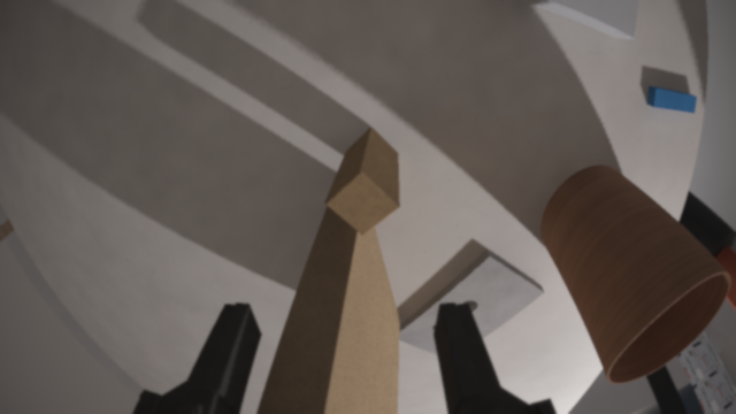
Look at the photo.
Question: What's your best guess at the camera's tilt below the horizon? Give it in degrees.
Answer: 59

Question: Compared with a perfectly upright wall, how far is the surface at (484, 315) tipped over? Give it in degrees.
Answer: 90

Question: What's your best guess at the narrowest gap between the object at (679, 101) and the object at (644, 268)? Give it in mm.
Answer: 60

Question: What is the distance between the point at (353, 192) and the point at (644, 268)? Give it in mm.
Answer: 153

